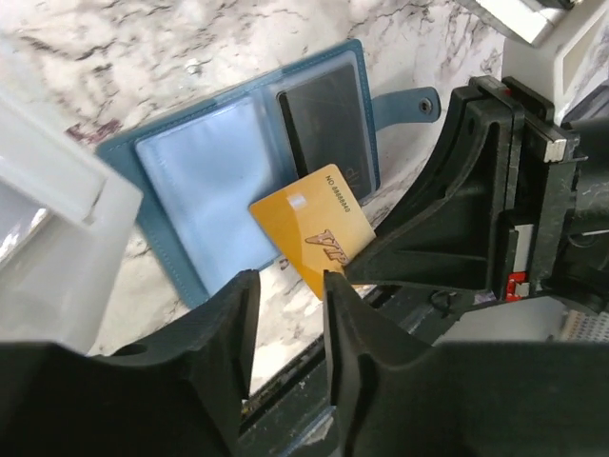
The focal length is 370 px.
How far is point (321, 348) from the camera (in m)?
0.32
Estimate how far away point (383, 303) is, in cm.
34.9
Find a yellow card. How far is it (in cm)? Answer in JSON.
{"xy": [314, 219], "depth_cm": 21.1}
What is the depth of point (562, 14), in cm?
13.9
